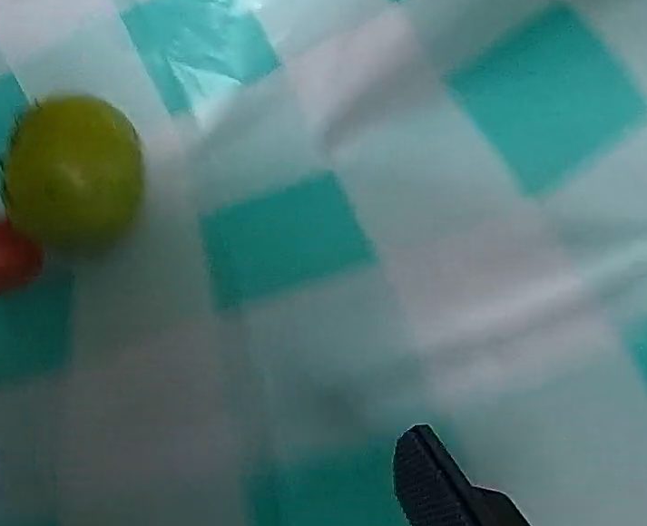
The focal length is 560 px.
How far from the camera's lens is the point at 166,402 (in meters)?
0.16

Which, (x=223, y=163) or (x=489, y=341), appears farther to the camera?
(x=223, y=163)

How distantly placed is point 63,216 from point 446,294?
0.14 metres

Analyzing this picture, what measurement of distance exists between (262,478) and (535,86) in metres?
0.15

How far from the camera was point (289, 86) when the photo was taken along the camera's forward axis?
0.788 ft

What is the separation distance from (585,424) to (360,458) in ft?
0.20

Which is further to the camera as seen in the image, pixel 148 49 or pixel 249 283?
pixel 148 49

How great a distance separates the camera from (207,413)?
6.15 inches

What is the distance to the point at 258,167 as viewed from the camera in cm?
22.9

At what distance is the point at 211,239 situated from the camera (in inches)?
8.18

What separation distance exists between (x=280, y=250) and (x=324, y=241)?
0.051 feet

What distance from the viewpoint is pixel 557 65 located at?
173 mm

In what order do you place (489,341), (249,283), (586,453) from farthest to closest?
(249,283) > (489,341) > (586,453)

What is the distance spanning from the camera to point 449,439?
13.6cm

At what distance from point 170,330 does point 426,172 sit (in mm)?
106

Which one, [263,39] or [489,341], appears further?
[263,39]

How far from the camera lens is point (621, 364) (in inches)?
5.41

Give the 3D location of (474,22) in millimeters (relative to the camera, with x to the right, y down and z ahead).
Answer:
(63, -92, 199)

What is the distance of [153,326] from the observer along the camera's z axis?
0.18 metres

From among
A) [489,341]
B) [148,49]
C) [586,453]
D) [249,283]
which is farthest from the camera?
[148,49]

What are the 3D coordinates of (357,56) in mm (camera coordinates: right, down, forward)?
(17, -89, 231)

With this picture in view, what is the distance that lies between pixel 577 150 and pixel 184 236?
0.15 meters

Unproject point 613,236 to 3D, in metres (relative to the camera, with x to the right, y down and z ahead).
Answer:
(0.095, -0.009, 0.164)
